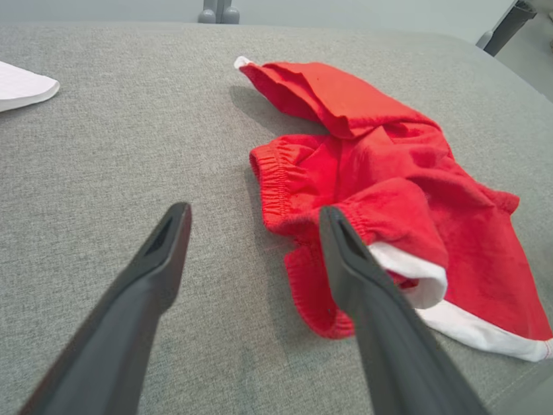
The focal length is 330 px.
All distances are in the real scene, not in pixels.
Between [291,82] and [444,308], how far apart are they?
0.674ft

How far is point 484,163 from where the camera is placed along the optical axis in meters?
0.364

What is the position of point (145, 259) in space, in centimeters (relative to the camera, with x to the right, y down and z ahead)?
(-3.3, 1.3, 7.9)

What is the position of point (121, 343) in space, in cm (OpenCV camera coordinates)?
(-3.1, 2.7, 6.2)

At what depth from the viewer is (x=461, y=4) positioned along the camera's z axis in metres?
0.928

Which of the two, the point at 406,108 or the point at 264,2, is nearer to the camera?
the point at 406,108

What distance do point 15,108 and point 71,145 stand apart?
0.053 m

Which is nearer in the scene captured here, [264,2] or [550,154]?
[550,154]

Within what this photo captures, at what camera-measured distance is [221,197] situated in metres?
0.230

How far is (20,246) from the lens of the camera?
17.0cm

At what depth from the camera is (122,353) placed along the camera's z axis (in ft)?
0.201

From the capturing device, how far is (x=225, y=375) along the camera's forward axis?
0.579 feet

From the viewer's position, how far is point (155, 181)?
0.219 metres

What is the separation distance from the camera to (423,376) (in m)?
0.061

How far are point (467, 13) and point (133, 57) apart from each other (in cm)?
106.4

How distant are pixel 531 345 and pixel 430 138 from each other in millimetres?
169

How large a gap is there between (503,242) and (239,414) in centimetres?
21.3

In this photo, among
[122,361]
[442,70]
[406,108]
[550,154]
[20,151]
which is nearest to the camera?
[122,361]

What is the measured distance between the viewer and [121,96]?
0.255 metres

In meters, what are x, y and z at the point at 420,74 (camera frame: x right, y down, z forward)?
(0.197, -0.183, 0.453)

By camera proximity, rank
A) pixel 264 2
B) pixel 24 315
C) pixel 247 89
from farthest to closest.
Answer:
1. pixel 264 2
2. pixel 247 89
3. pixel 24 315

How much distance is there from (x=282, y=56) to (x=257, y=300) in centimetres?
28.9

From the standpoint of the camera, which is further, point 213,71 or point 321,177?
point 213,71
